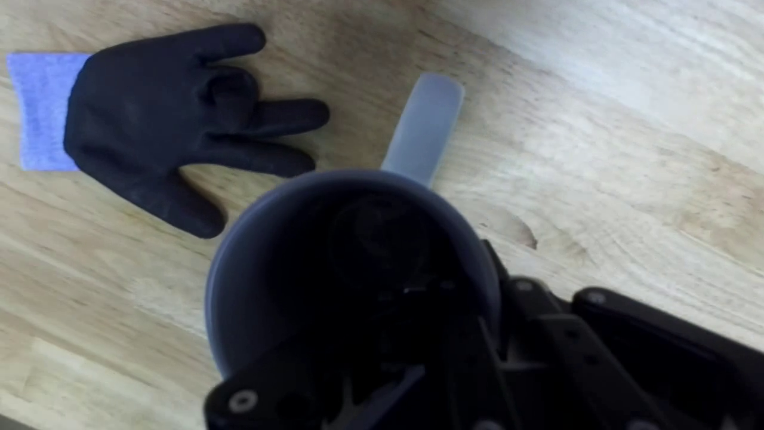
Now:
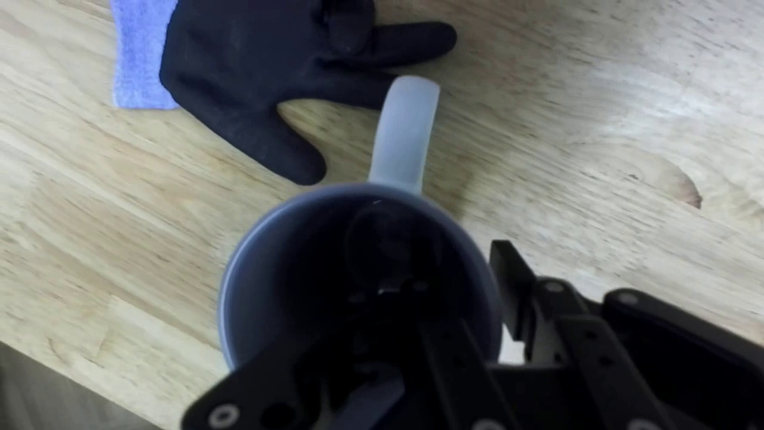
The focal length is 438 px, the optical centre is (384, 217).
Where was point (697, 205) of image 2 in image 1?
[534, 247]
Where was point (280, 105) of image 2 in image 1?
[181, 167]
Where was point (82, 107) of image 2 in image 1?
out of view
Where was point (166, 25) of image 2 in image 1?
[67, 98]
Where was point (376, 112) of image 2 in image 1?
[267, 173]
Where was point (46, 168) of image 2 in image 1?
out of view
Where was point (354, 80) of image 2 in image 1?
[242, 150]
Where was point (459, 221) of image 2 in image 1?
hidden
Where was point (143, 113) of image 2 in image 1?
[52, 173]
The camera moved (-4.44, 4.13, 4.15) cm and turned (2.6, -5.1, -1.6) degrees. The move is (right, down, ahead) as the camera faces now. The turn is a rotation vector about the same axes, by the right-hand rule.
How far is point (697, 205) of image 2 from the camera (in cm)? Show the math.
In image 1: (534, 247)
Lens distortion: small
Without the rotation = (534, 247) rotated by (-2.6, 5.1, 1.6) degrees = (579, 273)
Disparity in x = 579 - 697 = -118 px
Pixels from centre = 579 - 384 = 195 px
Depth = (focal length * move right - pixels from centre * move ahead) / disparity = (438 * (-4.44) - 195 * 4.15) / (-118) = (-1944.72 - 809.25) / (-118) = -2753.97 / (-118) = 23.3 cm
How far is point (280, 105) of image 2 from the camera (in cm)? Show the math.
In image 1: (181, 167)
Lens distortion: small
Without the rotation = (181, 167) rotated by (-2.6, 5.1, 1.6) degrees = (228, 184)
Disparity in y = 184 - 105 = 79 px
Pixels from centre = 184 - 217 = -33 px
Depth = (focal length * move down - pixels from centre * move ahead) / disparity = (438 * 4.13 - (-33) * 4.15) / 79 = (1808.94 - (-136.95)) / 79 = 1945.89 / 79 = 24.6 cm
